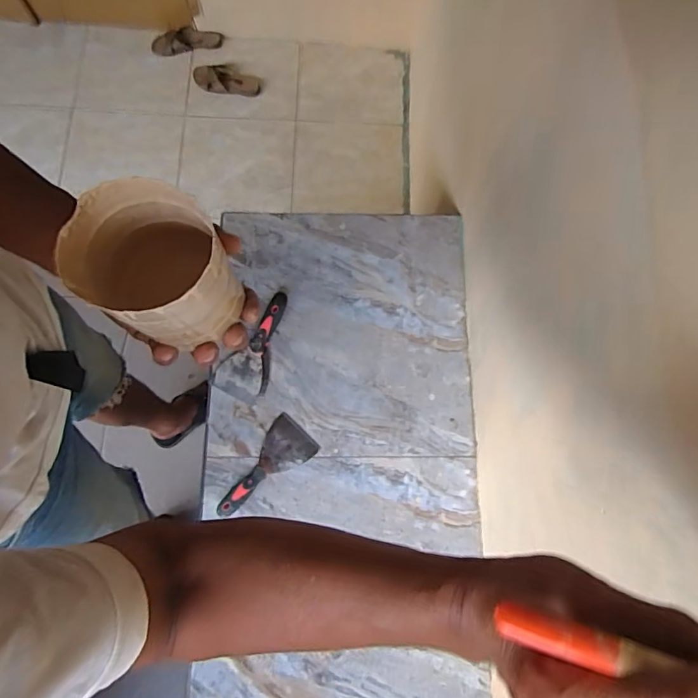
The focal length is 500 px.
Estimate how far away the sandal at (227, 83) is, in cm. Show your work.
Edges: (192, 76), (263, 83)
Actual size ≈ 24.1 cm
Size in pixels = √((263 - 192)² + (83 - 76)²) = 71 px
Depth = focal length · actual size / size in pixels = 500 · 24.1 / 71 = 169.7 cm
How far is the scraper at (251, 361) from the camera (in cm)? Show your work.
Edges: (287, 294), (212, 385)
Actual size ≈ 21.9 cm
Size in pixels = √((287 - 212)² + (385 - 294)²) = 118 px
Depth = focal length · actual size / size in pixels = 500 · 21.9 / 118 = 92.8 cm
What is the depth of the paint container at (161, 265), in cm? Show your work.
Edges: (74, 211), (242, 314)
Actual size ≈ 13.3 cm
Size in pixels = √((242 - 74)² + (314 - 211)²) = 197 px
Depth = focal length · actual size / size in pixels = 500 · 13.3 / 197 = 33.8 cm
